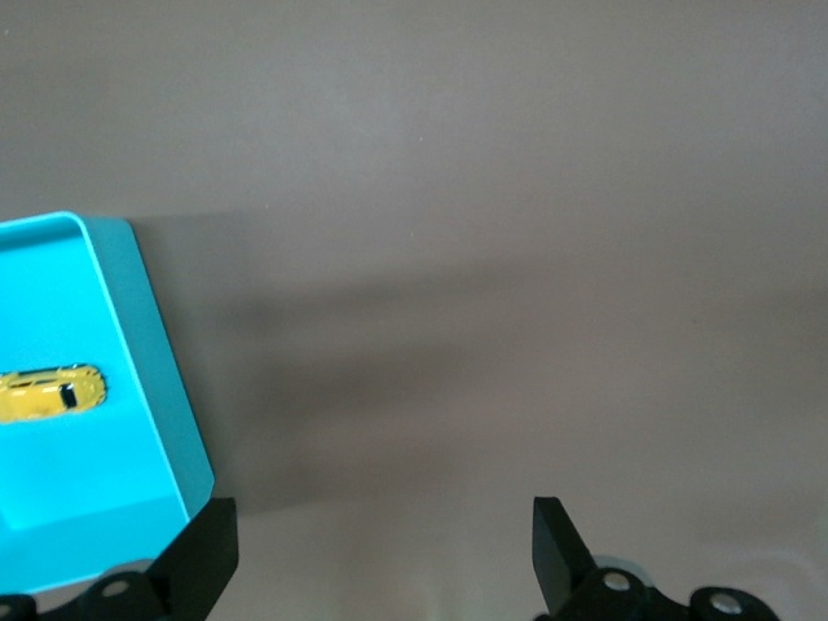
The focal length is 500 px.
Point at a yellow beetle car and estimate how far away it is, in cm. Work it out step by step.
Position in the image: (42, 393)
Edge pixels: (49, 369), (54, 415)
Apparent span = √((54 - 49)² + (415 - 369)²) = 46 px
True span ≈ 4.7 cm
Distance = focal length · true span / apparent span = 500 · 4.7 / 46 = 51.1 cm
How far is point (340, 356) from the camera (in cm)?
54.1
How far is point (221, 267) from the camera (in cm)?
50.2
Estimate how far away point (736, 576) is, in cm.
69.8
